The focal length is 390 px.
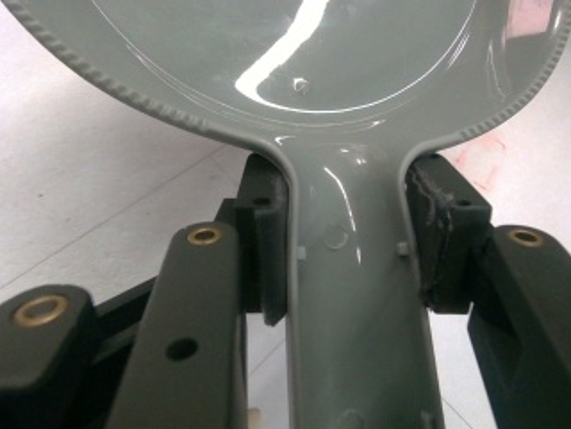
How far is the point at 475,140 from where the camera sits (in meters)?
0.24

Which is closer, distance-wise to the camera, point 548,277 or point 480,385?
point 548,277

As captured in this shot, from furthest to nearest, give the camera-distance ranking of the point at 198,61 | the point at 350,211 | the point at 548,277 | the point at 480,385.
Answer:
the point at 480,385, the point at 198,61, the point at 350,211, the point at 548,277

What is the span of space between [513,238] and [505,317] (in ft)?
0.06

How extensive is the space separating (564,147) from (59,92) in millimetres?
313

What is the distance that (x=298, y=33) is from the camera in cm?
12.5

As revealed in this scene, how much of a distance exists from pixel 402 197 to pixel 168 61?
3.00 inches

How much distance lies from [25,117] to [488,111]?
7.91 inches

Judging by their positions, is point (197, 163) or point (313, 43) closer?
point (313, 43)

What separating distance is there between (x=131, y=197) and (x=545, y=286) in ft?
0.56

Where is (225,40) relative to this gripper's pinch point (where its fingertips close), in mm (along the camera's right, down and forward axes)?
(-32, -48, 12)

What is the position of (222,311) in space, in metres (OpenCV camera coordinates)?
(-0.010, 0.015, 0.060)

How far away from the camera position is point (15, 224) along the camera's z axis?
6.75 inches

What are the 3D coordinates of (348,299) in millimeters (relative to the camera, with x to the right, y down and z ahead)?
(15, 19, 87)

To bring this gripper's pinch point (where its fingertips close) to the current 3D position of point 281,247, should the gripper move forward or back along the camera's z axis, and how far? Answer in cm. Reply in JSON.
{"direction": "back", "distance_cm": 2.4}

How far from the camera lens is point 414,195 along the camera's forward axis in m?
0.09

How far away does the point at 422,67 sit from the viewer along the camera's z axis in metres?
0.13

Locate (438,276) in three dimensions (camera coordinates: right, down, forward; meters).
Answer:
(0.033, 0.013, 0.081)

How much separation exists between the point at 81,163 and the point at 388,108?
5.68 inches

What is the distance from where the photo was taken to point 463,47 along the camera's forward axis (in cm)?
12.9

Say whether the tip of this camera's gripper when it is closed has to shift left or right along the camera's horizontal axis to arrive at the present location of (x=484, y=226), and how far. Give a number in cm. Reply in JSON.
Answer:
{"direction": "right", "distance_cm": 2.7}

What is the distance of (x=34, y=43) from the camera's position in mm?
211

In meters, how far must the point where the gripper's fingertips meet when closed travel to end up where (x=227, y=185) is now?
0.10

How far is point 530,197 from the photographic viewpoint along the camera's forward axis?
230 mm

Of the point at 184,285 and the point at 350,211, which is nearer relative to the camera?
the point at 184,285

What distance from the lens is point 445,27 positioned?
132mm

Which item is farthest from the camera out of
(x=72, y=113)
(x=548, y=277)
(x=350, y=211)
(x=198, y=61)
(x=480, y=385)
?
(x=72, y=113)
